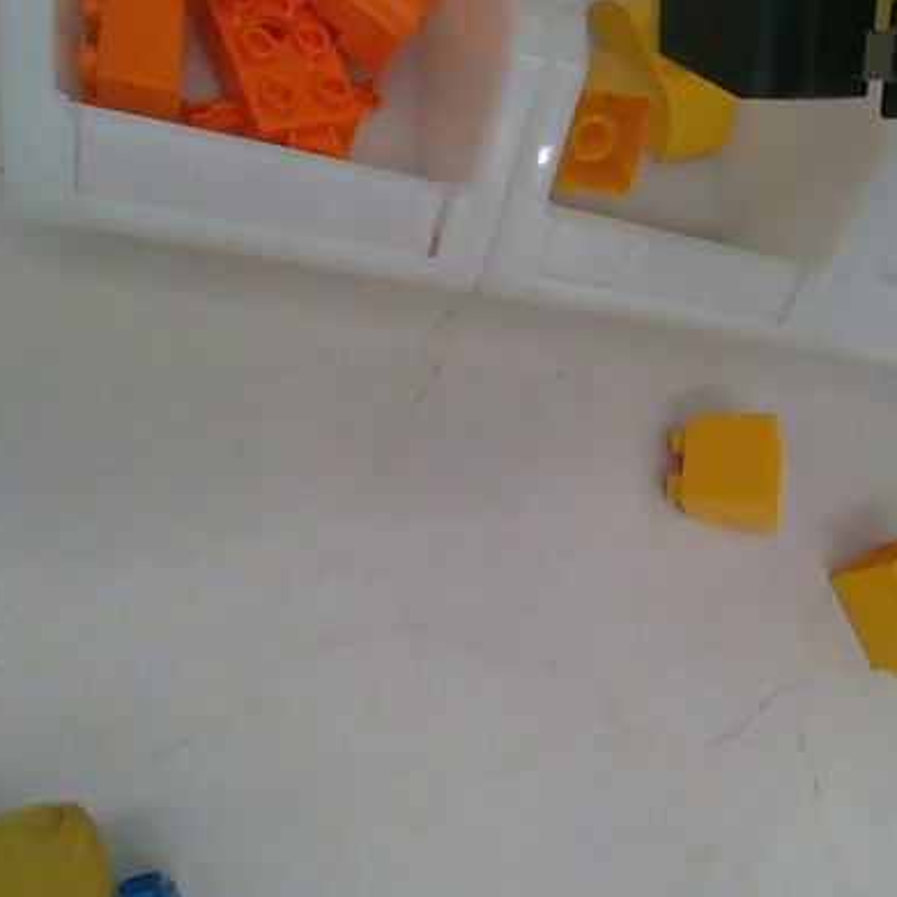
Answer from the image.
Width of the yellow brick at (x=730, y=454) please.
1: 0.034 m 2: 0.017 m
1
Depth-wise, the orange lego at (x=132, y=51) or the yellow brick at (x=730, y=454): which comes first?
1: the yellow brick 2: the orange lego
2
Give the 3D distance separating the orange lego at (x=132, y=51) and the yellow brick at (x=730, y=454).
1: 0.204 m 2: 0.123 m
1
